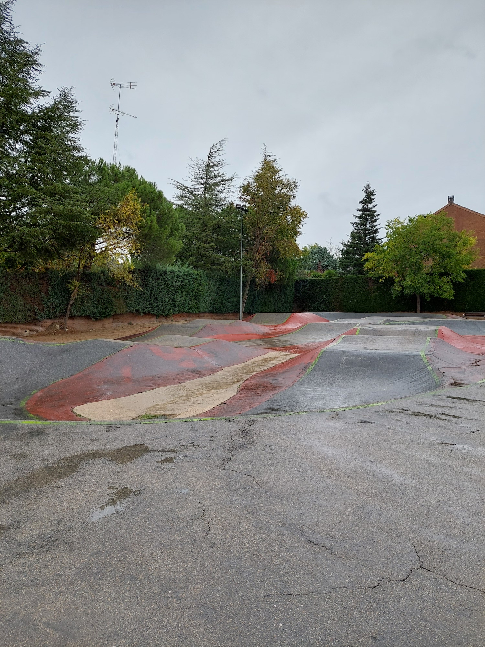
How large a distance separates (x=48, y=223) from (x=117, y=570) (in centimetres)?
1212

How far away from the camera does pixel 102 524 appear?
7.49 feet

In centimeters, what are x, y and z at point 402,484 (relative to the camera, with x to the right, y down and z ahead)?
(124, 124, 288)

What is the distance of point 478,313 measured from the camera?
79.5 ft

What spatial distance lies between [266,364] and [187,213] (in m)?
20.2

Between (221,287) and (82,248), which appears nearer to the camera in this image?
(82,248)

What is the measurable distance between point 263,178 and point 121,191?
12255 millimetres

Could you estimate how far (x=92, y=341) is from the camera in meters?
9.38

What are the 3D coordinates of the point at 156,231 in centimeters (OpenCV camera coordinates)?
(-388, -418, 1684)

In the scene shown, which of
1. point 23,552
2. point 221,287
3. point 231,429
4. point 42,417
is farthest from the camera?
point 221,287

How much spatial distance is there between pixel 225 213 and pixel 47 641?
26302 mm

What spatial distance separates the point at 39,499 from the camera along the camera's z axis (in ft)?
8.53

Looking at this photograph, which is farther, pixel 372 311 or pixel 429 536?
pixel 372 311

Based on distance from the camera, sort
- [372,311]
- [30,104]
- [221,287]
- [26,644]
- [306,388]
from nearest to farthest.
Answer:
1. [26,644]
2. [306,388]
3. [30,104]
4. [221,287]
5. [372,311]

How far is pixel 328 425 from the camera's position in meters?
4.51

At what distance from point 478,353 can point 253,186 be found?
19378mm

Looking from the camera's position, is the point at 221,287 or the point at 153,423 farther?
the point at 221,287

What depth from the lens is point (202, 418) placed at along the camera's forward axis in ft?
16.3

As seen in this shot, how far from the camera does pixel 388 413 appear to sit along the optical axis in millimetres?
5043

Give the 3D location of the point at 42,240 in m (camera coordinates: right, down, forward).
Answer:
(-6.62, -2.74, 12.32)

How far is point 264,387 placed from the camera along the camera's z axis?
23.3ft

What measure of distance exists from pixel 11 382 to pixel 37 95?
9990mm

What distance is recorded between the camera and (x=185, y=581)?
5.89 ft
